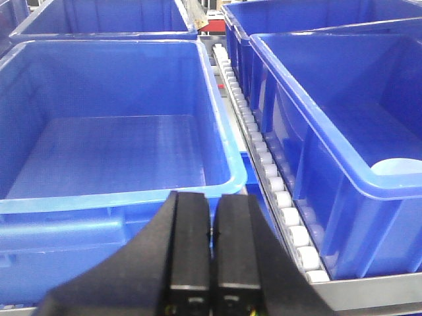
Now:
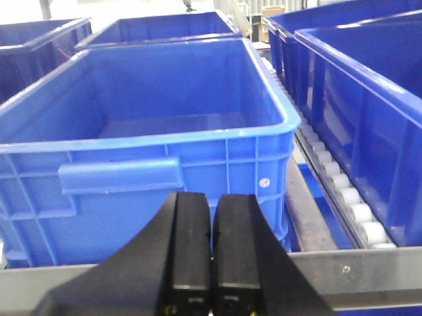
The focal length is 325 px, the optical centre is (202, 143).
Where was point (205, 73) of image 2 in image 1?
[157, 74]
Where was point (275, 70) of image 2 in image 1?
[230, 61]
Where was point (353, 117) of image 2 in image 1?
[298, 144]
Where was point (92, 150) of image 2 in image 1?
[26, 213]
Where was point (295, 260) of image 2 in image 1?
hidden
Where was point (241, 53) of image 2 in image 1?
[194, 58]
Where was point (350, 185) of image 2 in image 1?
[292, 205]
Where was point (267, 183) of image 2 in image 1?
hidden
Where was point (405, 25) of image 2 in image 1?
[354, 37]
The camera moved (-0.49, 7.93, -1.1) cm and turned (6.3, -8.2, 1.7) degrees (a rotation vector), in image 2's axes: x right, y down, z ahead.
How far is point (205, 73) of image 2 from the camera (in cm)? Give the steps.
Match in image 1: (157, 74)
Lens distortion: small
Corrected for the turn = (157, 74) rotated by (-6.3, 8.2, -1.7) degrees = (203, 112)
Parallax in y = 112 - 73 = 39 px
Pixels from centre = 112 - 143 = -31 px
Depth = (focal length · move down - pixels from centre · move ahead) / parallax = (325 · 7.93 - (-31) · (-1.1)) / 39 = (2577.25 - 34.1) / 39 = 2543.15 / 39 = 65.2 cm
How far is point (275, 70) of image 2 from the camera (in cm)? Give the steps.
Match in image 1: (230, 61)
Lens distortion: small
Corrected for the turn = (230, 61) rotated by (-6.3, 8.2, -1.7) degrees = (275, 95)
Parallax in y = 95 - 70 = 25 px
Pixels from centre = 95 - 143 = -48 px
Depth = (focal length · move down - pixels from centre · move ahead) / parallax = (325 · 7.93 - (-48) · (-1.1)) / 25 = (2577.25 - 52.8) / 25 = 2524.45 / 25 = 101.0 cm
